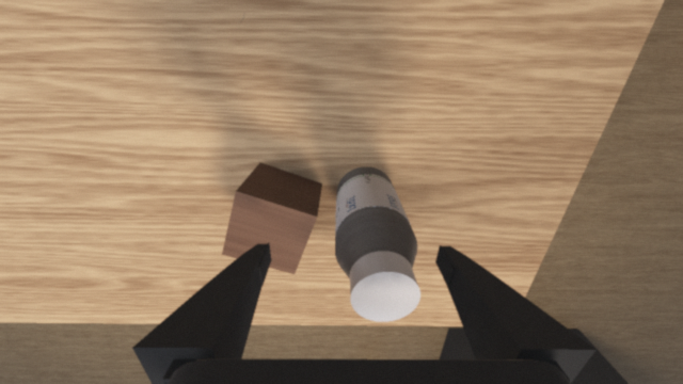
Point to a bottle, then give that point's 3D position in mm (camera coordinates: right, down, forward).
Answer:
[376, 245], at (16, 25, 117)

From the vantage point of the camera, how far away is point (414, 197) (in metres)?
0.202

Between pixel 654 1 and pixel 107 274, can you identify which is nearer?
pixel 654 1

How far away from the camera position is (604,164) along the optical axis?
100.8 centimetres

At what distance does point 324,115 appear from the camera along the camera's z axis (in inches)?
6.86

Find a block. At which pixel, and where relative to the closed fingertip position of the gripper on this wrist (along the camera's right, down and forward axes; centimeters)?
(273,216), offset (-4.7, -1.7, 2.2)

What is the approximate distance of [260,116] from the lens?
0.174m

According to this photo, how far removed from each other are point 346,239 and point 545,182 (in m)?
0.174

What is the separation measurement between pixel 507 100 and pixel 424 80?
59 mm

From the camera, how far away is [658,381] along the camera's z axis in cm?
167.8

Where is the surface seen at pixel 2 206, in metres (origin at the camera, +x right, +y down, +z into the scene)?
(-0.272, 0.012, 0.204)

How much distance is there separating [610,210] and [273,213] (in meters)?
1.537

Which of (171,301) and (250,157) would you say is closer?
(250,157)

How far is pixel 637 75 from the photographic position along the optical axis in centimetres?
86.5

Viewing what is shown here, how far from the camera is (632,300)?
1.343 metres

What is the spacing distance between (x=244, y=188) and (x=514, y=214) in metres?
0.210

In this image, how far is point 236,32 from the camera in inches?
6.01

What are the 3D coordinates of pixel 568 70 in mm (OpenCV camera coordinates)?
(145, -77, 163)

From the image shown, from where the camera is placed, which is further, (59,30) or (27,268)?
(27,268)
